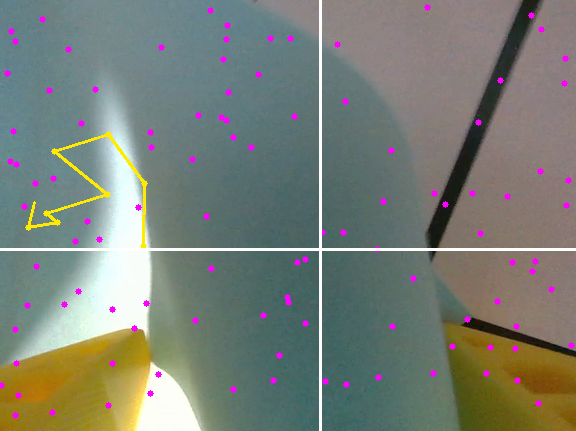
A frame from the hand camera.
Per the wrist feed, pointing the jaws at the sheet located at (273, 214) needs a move up.
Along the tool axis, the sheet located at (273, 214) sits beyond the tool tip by 0.4 inches.
